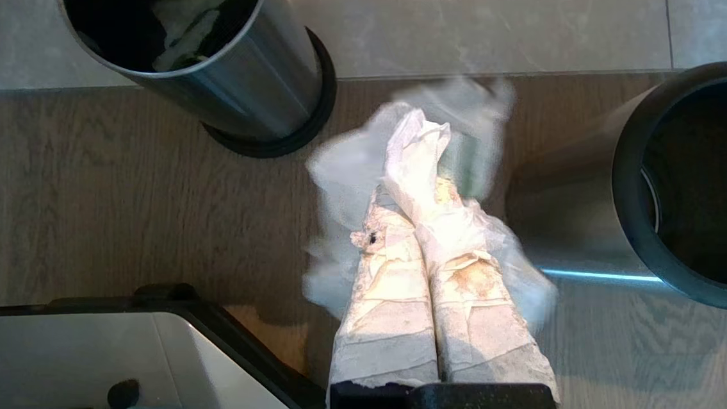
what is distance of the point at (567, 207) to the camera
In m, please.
About 0.441 metres
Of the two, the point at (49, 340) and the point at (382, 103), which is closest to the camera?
The point at (49, 340)
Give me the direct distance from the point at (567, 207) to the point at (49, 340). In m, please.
About 0.545 metres
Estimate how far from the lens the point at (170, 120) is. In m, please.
About 0.700 metres
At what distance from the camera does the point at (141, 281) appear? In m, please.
About 0.681 metres
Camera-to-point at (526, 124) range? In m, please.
About 0.655 metres
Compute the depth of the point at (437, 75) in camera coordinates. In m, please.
About 0.674 metres
